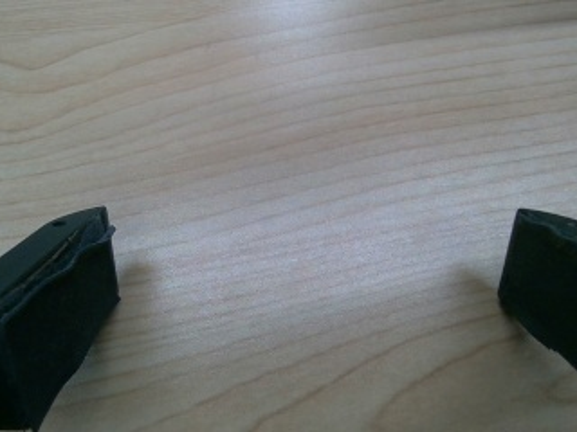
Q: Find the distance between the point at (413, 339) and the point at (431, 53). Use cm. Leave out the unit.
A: 9.8
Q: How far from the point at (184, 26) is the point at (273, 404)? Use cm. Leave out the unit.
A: 12.9
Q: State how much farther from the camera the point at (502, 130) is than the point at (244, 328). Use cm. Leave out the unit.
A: 2.8
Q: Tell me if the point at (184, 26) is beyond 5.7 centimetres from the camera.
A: Yes
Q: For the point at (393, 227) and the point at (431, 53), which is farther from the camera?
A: point at (431, 53)
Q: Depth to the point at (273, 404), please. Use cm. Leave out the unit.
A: 9.0
